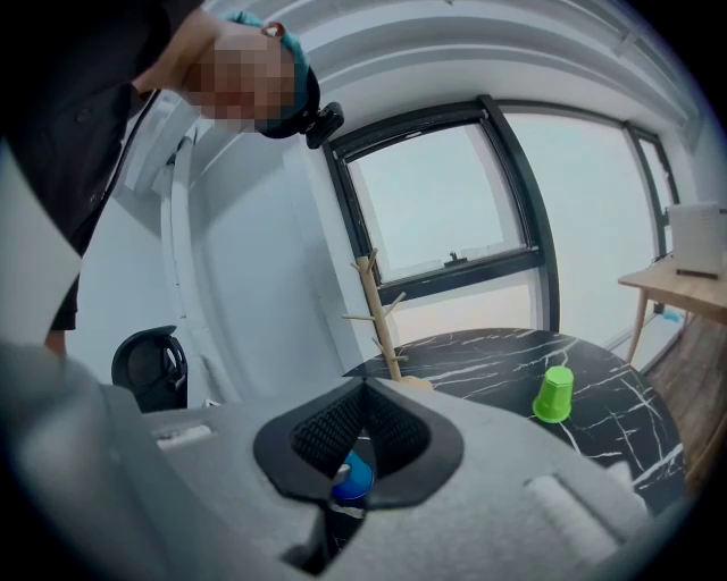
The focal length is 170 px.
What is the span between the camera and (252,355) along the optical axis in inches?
30.88

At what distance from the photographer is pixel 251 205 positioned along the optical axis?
2.081ft

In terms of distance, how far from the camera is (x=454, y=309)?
2.702 feet

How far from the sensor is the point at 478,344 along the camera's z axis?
47.3 cm

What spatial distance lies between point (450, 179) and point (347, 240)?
61.6 cm

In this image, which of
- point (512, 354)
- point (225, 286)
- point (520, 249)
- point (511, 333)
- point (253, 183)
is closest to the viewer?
point (512, 354)

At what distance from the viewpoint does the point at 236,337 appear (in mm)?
794

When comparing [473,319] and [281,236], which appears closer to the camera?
[281,236]

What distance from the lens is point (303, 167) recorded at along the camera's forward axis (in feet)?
1.75

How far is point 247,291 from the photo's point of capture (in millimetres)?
713

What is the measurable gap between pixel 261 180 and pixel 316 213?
35.4 cm

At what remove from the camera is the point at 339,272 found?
1.951 feet

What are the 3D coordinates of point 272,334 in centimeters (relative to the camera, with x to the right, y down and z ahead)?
(-42.7, 19.9, 71.6)

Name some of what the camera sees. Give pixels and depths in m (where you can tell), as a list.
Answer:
- green cup (556, 395)
- wooden mug tree (381, 316): 0.332 m
- black office chair (147, 368)

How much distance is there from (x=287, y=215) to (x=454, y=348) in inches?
30.15

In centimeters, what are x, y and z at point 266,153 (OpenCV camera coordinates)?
(-43.9, -60.8, 57.6)

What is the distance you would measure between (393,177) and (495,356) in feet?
2.96

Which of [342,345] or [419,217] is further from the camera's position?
[419,217]
